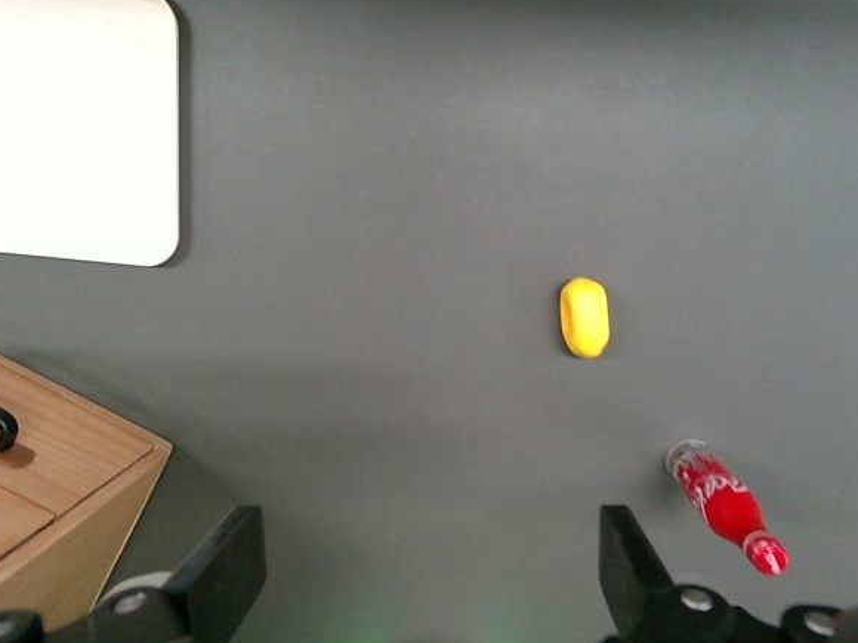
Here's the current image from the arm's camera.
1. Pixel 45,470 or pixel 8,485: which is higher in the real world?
pixel 8,485
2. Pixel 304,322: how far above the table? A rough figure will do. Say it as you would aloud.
zero centimetres
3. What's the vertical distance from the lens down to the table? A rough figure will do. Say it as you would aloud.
fifty-nine centimetres
